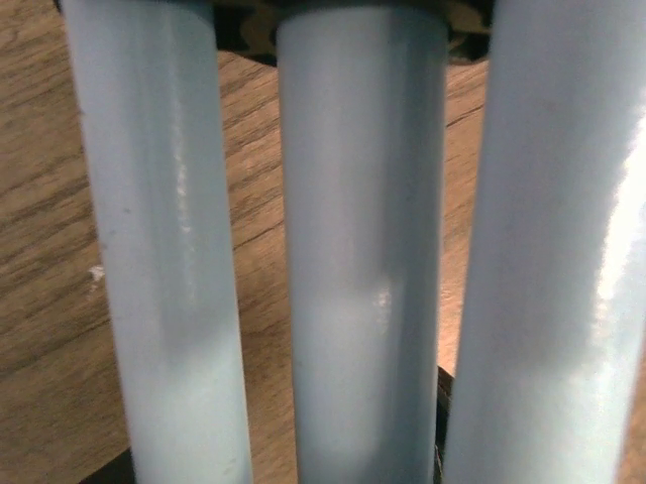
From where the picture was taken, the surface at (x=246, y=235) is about 14.7 centimetres away.
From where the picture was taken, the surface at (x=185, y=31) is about 4.6 centimetres away.
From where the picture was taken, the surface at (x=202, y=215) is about 5.0 centimetres away.
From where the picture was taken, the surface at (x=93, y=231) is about 13.7 centimetres away.
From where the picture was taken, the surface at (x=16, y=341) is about 12.8 centimetres away.
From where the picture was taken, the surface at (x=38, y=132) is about 13.7 centimetres away.
